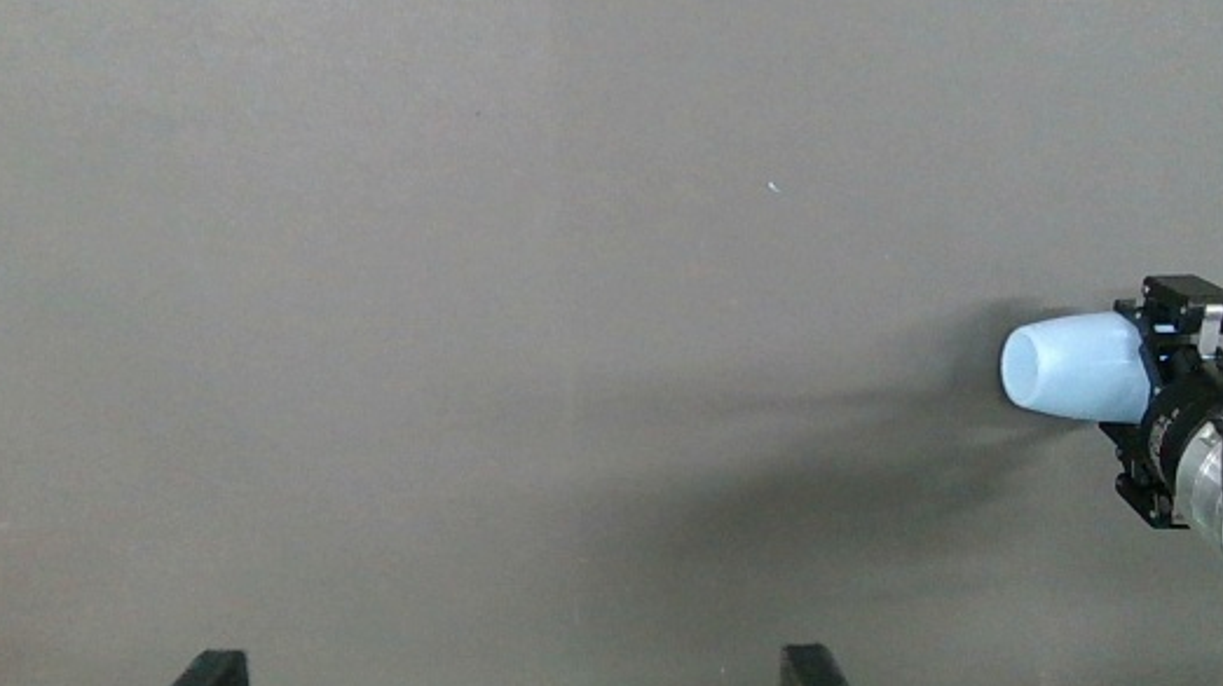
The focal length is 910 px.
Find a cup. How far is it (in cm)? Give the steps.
Pixel: (1074, 368)
Edges: (1076, 314), (1076, 420)
Apparent span = 420 - 314 = 106 px
Real span ≈ 6.6 cm
Depth = focal length · real span / apparent span = 910 · 6.6 / 106 = 56.7 cm
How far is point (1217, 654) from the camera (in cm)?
70.3
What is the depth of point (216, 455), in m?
0.59
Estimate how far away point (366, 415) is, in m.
0.60
